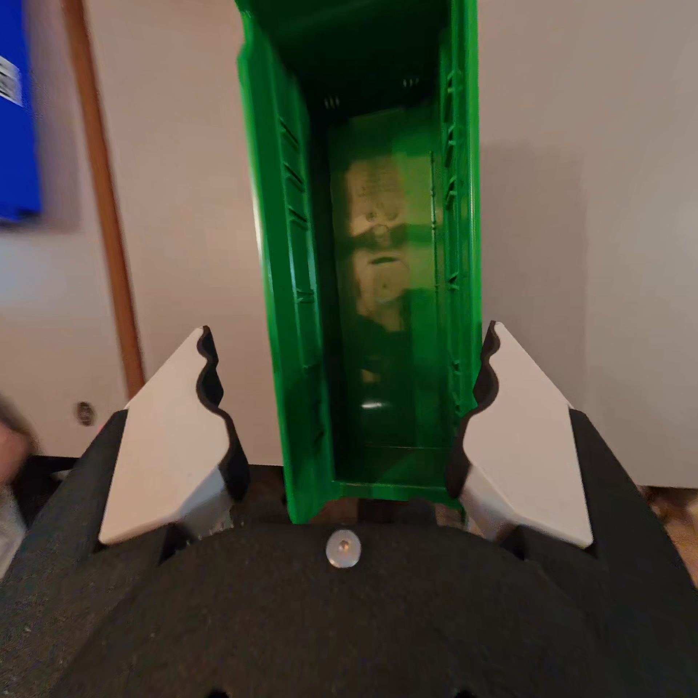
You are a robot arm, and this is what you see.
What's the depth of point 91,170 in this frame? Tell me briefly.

Depth: 34.2 centimeters.

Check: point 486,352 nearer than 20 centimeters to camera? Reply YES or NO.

YES

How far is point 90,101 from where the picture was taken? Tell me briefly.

Roughly 33.7 centimeters.

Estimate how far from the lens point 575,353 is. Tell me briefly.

Close to 25.9 centimeters.

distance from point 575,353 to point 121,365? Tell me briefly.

49.9 centimeters or so.

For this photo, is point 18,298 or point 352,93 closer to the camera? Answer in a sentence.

Point 352,93 is in front.

